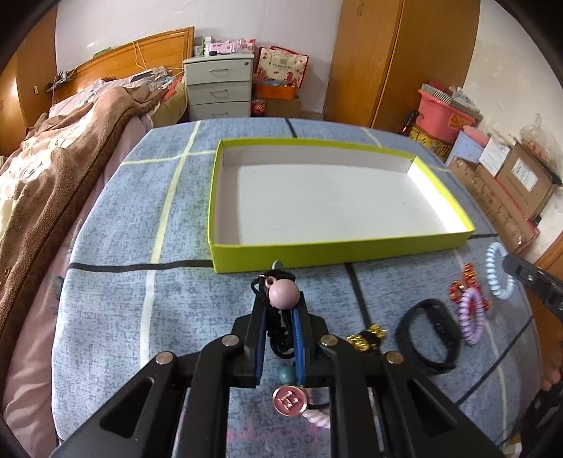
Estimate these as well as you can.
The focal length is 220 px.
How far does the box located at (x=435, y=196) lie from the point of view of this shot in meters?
0.234 m
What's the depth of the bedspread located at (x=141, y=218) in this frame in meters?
0.176 m
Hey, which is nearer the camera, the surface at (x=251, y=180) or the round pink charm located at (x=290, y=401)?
The round pink charm located at (x=290, y=401)
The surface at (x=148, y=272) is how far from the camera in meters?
0.145 m
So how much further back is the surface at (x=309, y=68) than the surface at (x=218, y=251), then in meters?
1.143 m
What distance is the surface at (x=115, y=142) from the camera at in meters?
0.432 m
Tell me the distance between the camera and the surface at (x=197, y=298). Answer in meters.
0.139 m
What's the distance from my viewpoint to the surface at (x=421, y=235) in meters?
0.153 m
